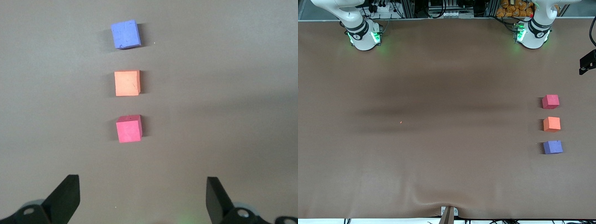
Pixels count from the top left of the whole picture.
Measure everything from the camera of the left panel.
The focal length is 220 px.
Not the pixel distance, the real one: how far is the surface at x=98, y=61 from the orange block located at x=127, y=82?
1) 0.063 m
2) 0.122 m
2
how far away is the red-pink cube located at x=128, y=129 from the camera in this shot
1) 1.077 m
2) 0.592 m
2
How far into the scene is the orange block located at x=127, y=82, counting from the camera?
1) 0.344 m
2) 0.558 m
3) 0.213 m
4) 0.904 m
2
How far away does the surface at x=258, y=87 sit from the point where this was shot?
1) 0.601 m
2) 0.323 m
1
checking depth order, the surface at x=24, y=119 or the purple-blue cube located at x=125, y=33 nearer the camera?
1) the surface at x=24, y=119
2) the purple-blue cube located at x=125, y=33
2
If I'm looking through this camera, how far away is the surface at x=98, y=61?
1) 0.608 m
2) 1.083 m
1
